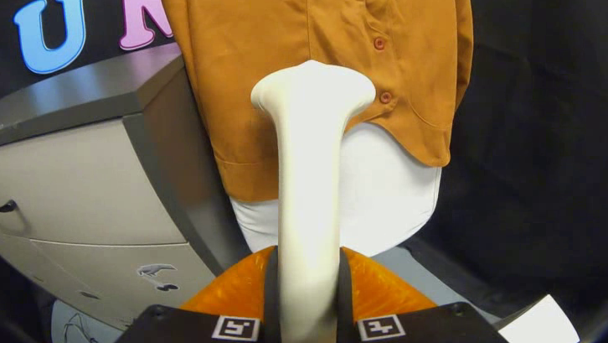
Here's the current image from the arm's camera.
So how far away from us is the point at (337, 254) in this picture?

The camera is separated from the point at (337, 254) by 128 mm.

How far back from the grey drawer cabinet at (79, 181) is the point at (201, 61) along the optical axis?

How much farther the point at (201, 61) is than the grey drawer cabinet at (79, 181) from the camera: 73 mm.

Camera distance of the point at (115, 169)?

The point at (115, 169) lies at roughly 190 mm from the camera.

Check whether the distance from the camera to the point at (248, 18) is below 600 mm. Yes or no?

yes

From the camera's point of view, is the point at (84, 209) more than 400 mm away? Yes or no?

no

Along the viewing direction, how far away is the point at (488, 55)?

In camera coordinates, the point at (488, 55) has a depth of 595 mm.

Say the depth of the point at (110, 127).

The depth of the point at (110, 127) is 164 mm.

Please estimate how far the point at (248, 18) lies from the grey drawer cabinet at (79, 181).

Going straight from the point at (248, 18) to the grey drawer cabinet at (79, 181) covers 266 mm.

